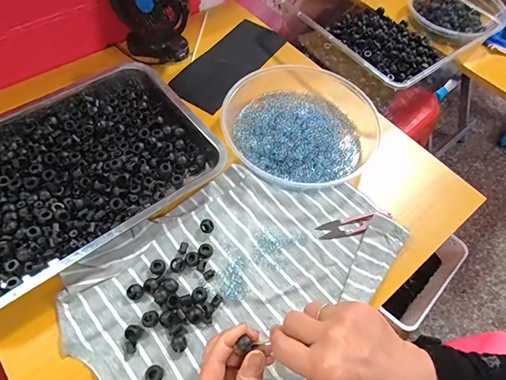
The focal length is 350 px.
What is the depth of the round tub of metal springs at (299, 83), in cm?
51.9
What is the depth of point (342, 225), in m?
0.444
